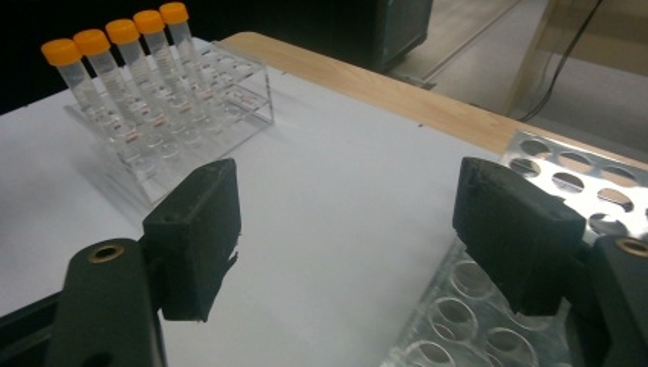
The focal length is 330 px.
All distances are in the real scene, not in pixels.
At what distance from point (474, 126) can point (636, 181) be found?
0.675 ft

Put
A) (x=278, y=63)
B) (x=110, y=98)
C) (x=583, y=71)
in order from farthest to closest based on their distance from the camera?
1. (x=583, y=71)
2. (x=278, y=63)
3. (x=110, y=98)

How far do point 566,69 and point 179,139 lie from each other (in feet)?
7.12

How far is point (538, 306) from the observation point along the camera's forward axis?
0.247 ft

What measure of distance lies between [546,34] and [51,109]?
1.47 metres

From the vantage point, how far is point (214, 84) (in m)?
0.29

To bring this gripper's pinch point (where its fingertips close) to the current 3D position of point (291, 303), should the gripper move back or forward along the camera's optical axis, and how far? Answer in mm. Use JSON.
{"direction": "forward", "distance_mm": 112}

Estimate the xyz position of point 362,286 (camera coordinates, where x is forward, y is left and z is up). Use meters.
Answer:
(0.231, -0.027, -0.072)

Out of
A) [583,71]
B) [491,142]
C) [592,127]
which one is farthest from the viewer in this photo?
[583,71]

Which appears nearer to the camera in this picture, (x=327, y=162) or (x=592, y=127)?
(x=327, y=162)

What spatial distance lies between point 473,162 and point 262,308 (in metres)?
0.18

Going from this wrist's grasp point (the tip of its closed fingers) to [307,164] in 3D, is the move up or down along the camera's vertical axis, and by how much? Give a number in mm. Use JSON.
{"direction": "up", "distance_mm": 25}

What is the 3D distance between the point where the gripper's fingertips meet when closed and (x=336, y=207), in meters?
0.17

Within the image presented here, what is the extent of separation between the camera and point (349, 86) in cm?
45.8

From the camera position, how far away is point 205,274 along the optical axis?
7.5cm

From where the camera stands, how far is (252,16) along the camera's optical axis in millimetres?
1391

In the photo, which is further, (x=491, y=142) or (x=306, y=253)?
(x=491, y=142)

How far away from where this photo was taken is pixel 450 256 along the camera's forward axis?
16.4 cm

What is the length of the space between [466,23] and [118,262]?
2719 mm

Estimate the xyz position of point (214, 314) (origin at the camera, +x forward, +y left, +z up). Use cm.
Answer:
(22.1, 7.3, -8.7)

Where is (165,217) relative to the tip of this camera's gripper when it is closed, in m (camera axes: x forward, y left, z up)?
(-0.043, 0.042, -0.001)

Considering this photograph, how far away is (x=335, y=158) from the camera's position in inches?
12.79

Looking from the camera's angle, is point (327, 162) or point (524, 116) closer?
point (327, 162)

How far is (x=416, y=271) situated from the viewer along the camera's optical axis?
0.781 feet

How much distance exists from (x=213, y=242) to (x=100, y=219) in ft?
0.85

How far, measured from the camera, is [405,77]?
1.80m

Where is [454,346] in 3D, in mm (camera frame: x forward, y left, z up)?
(134, -53, -66)
